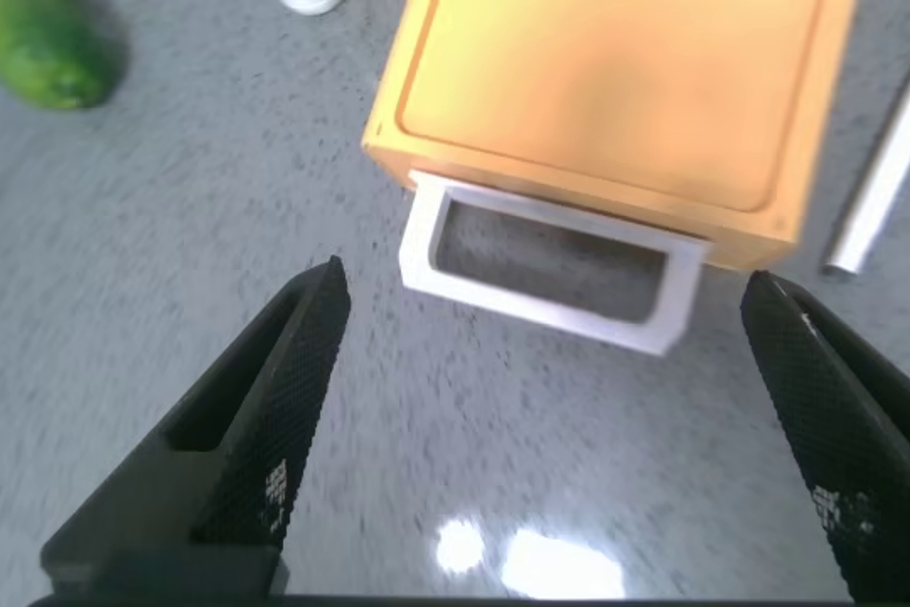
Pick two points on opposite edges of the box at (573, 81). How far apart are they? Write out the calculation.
Physical size ≈ 19.3 cm
Endpoints: (396, 38), (820, 141)
Apparent size = √((820 − 396)² + (141 − 38)²) = 436 px
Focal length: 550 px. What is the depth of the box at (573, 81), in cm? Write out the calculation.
Distance = focal length × physical size ÷ apparent size = 550 × 19.3 ÷ 436 = 24.3 cm
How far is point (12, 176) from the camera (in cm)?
36.8
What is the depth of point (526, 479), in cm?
30.2
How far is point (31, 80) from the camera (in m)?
0.325
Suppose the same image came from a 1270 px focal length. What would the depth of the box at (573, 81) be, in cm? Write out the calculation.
Distance = focal length × physical size ÷ apparent size = 1270 × 19.3 ÷ 436 = 56.2 cm
